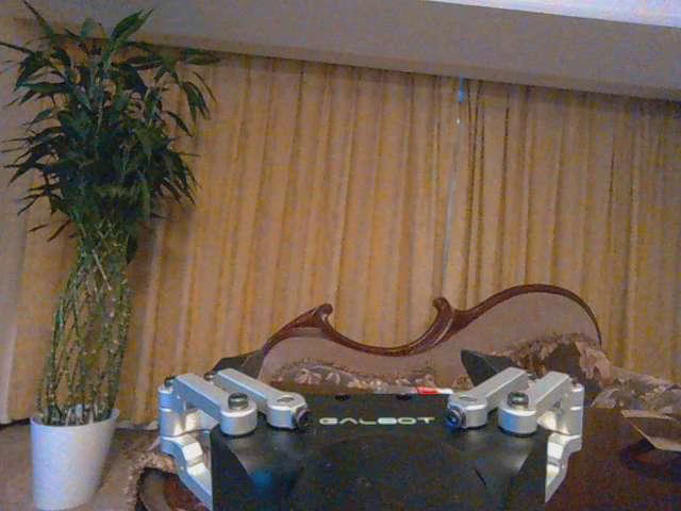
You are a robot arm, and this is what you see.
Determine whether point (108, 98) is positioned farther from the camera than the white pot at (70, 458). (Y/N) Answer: Y.
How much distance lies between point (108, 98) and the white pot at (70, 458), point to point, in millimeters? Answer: 1669 mm.
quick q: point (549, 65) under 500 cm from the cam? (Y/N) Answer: Y.
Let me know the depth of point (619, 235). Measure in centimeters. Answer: 261.8 cm.
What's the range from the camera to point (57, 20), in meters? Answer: 2.236 m.
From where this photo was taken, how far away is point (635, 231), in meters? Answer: 2.612 m.
